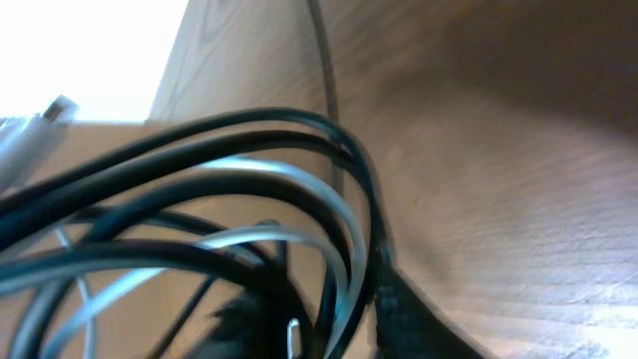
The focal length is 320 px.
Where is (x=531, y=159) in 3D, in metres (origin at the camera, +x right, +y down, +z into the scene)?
(0.106, -0.009, 0.158)

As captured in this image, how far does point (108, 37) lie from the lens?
585 mm

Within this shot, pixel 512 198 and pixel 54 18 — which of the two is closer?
pixel 512 198

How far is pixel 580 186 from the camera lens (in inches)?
5.65

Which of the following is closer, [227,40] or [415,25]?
[415,25]

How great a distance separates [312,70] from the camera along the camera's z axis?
0.964ft

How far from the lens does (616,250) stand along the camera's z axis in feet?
0.445

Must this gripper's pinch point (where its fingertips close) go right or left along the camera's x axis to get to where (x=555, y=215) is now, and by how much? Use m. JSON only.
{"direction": "right", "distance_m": 0.114}

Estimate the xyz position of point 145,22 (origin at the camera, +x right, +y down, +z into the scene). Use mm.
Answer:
(-304, -277, 570)

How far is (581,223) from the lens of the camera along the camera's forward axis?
144mm

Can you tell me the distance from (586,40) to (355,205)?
0.555 ft

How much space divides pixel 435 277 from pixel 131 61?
711mm

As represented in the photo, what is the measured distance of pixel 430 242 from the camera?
208 millimetres

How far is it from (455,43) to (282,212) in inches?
8.87

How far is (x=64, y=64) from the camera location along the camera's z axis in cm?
62.6

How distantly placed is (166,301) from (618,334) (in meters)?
0.897

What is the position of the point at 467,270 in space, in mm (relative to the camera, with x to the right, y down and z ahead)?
(88, 54, 189)

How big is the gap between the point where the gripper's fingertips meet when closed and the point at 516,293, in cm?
13.0

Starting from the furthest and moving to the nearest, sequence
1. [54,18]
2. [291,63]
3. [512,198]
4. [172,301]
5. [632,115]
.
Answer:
[172,301]
[54,18]
[291,63]
[512,198]
[632,115]

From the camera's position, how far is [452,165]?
19.2cm

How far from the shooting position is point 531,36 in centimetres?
15.5

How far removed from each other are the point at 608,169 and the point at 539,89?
0.046m

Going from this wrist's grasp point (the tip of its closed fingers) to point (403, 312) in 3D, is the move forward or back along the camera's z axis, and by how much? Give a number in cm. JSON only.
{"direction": "back", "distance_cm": 2.1}

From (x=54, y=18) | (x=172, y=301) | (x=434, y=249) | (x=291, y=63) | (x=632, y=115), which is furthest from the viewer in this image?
(x=172, y=301)

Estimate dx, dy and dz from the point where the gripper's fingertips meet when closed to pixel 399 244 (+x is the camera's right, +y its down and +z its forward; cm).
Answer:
(5.9, 1.2, 13.3)

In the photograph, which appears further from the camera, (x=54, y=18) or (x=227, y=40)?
(x=54, y=18)
